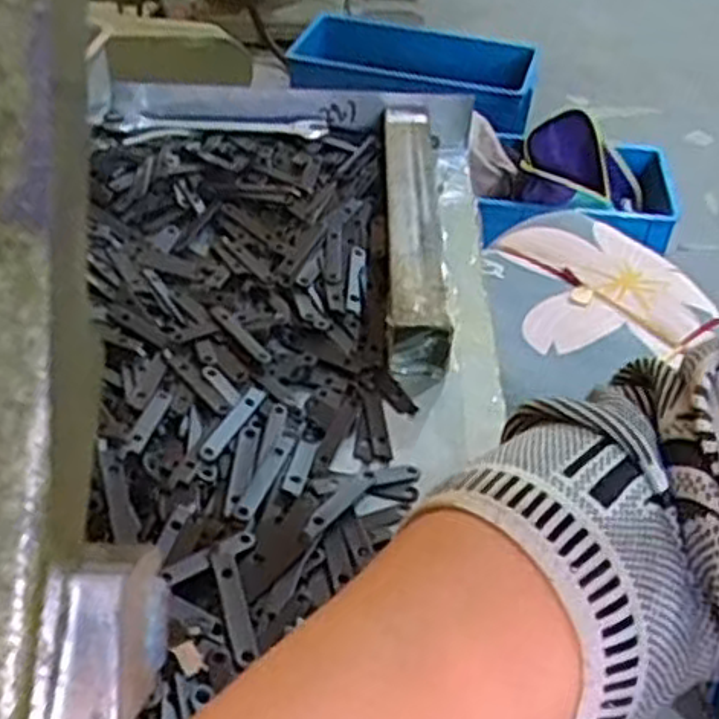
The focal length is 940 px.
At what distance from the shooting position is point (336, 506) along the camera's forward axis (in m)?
0.389

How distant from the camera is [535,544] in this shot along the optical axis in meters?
0.274

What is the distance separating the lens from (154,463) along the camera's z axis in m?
0.391

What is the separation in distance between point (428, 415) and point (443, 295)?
6.7 centimetres

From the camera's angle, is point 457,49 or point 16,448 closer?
point 16,448

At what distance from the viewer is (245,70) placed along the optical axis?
1659mm

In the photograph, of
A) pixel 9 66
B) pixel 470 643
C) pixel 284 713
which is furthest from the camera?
pixel 470 643

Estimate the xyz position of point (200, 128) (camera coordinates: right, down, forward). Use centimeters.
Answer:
(-10.5, -15.2, 62.3)

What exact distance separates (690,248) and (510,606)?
197.8 centimetres

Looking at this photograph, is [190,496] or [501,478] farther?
[190,496]

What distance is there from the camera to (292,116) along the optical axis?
627 millimetres

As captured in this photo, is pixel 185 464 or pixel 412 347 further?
pixel 412 347

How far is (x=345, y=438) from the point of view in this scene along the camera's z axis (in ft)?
1.409

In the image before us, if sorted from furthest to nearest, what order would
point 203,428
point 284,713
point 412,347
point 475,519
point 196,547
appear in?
point 412,347 → point 203,428 → point 196,547 → point 475,519 → point 284,713

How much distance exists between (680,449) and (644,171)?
5.905 ft

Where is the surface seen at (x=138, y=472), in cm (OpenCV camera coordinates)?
(-9.0, 4.6, 38.2)

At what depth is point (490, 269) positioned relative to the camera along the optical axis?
0.989 metres

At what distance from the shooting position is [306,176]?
0.584 meters

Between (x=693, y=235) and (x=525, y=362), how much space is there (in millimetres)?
1344

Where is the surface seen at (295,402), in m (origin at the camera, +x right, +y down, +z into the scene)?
(-0.030, 0.020, 0.443)

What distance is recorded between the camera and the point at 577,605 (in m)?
0.268

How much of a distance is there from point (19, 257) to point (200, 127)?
54.9 cm

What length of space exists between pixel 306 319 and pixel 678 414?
0.225m
